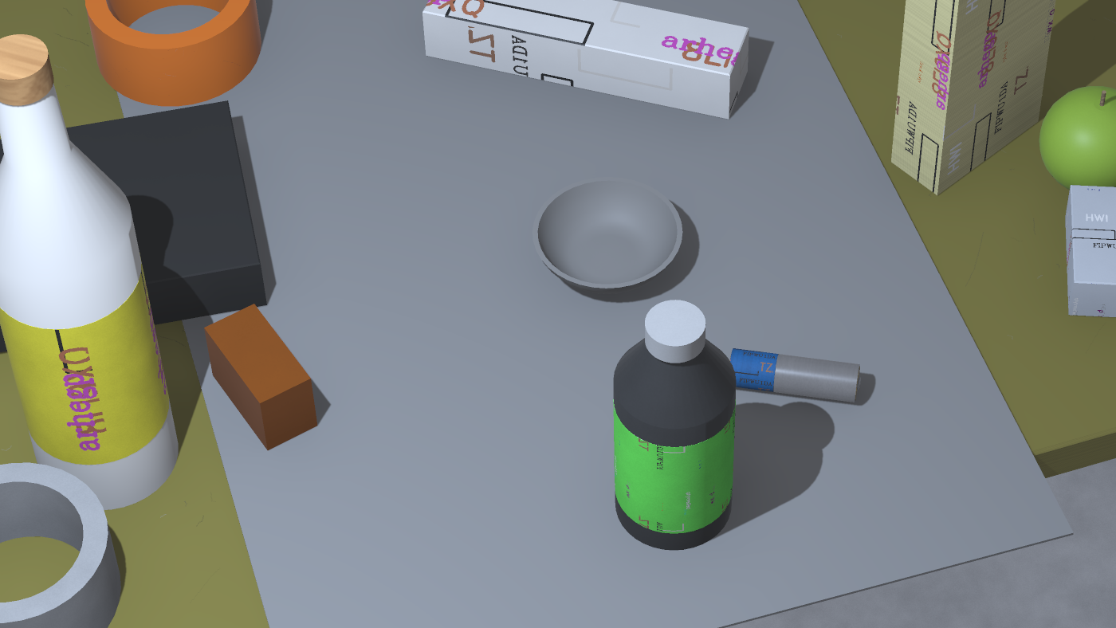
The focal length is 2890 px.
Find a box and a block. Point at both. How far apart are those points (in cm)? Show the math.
Box: pixel (597, 48), depth ≈ 170.8 cm
Block: pixel (261, 376), depth ≈ 154.6 cm
Difference in the image plane ≈ 26.4 cm
Depth difference = 170.8 - 154.6 = 16.2 cm
Total distance = sqrt(difference in the image plane^2 + depth difference^2) = sqrt(26.4^2 + 16.2^2) = 31.0 cm
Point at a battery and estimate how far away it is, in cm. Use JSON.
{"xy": [795, 374], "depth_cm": 156.7}
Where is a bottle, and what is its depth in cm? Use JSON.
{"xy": [76, 298], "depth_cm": 141.5}
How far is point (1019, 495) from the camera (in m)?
1.534
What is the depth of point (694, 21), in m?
1.720
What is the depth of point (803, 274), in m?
1.638
